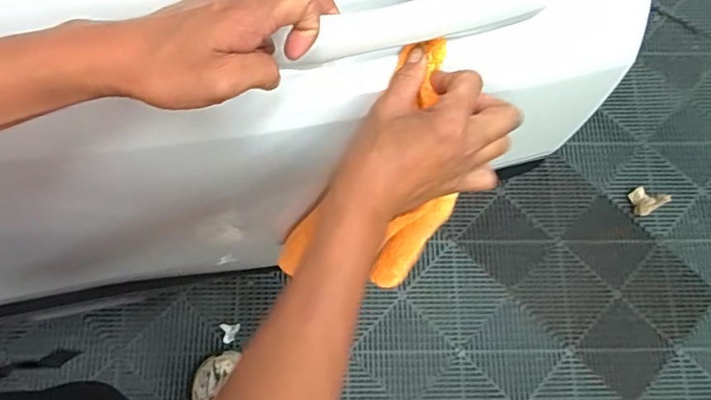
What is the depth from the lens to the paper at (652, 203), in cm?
154.5
